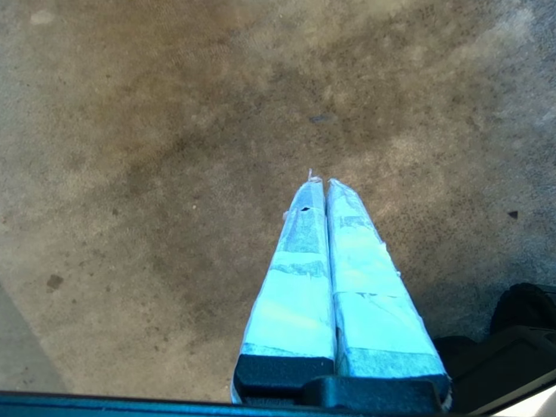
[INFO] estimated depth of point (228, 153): 20.0in
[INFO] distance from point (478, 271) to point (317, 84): 13.3in
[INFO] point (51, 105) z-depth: 19.9in
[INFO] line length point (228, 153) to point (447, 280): 13.7in
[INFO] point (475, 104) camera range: 19.2in
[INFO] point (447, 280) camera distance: 20.9in
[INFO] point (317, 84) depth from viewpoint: 19.3in
